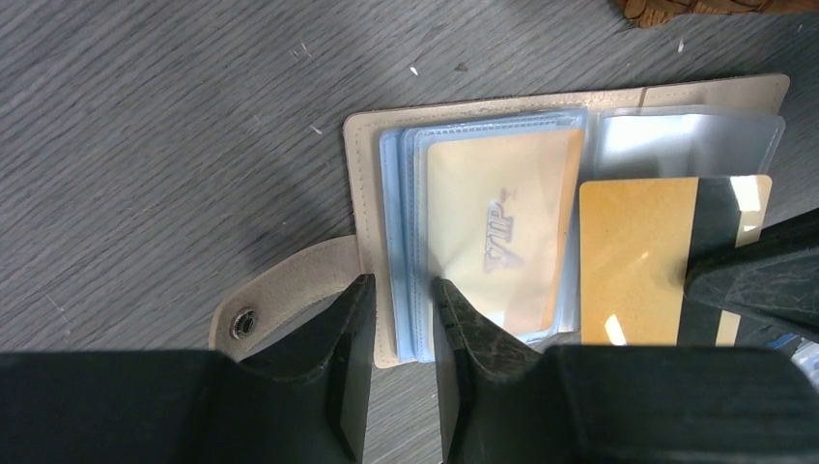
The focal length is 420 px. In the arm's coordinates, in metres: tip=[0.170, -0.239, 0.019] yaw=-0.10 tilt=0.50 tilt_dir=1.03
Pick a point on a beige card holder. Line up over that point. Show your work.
Beige card holder: pixel (317, 273)
Spot straight below the gripper: (399, 283)
Gap right in the picture ≈ -0.029 m
Gap up in the picture ≈ 0.006 m
Picture right, in the arm's axes = (cos(yaw), sin(yaw)) = (cos(-0.10), sin(-0.10)) = (0.995, -0.100)
Picture up, in the arm's axes = (-sin(yaw), cos(yaw)) = (0.100, 0.995)
Move = gap right · picture right + gap up · picture up = -0.029 · (0.995, -0.100) + 0.006 · (0.100, 0.995) = (-0.028, 0.009) m
Goal = tip + move = (0.170, -0.239) + (-0.028, 0.009) = (0.142, -0.230) m
Distance to move = √((-0.028)² + 0.009²) = 0.029 m
Lined up before moving (within 0.02 m)? 0.029 ≥ 0.02, so no
